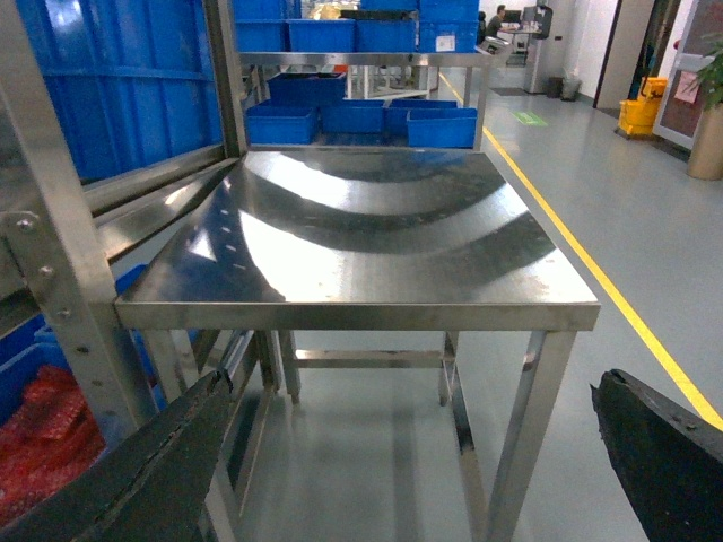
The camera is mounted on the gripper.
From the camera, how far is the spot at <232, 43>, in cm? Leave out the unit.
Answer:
92.1
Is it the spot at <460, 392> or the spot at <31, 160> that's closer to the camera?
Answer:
spot at <31, 160>
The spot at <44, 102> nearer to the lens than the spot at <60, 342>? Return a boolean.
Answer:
true
